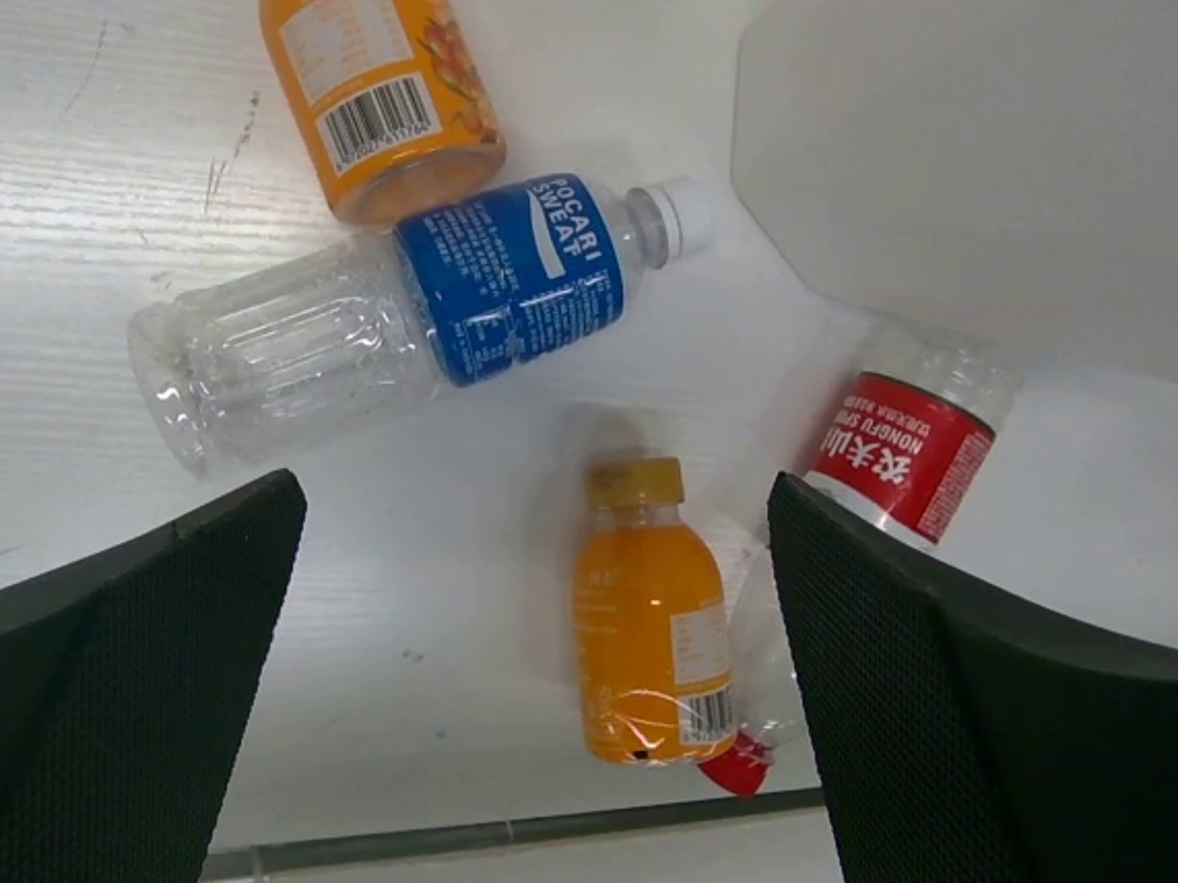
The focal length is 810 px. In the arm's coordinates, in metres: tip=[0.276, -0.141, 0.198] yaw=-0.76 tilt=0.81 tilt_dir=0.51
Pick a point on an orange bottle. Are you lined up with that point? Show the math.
Orange bottle: at (648, 589)
Going straight down, the gripper lands at: (421, 391)
Error right in the picture: about 0.081 m
Error up in the picture: about -0.075 m
Picture right, in the arm's axes = (cos(yaw), sin(yaw)) = (cos(-0.76), sin(-0.76)) = (0.725, -0.689)
Picture up, in the arm's axes = (-sin(yaw), cos(yaw)) = (0.689, 0.725)
Move = error right * picture right + error up * picture up = 0.081 * (0.725, -0.689) + (-0.075) * (0.689, 0.725) = (0.007, -0.110) m
New position = tip + move = (0.276, -0.141) + (0.007, -0.110) = (0.283, -0.251) m
Length of the move = sqrt(0.007^2 + (-0.110)^2) = 0.110 m
Lined up (within 0.02 m)? 0.110 >= 0.02, so no
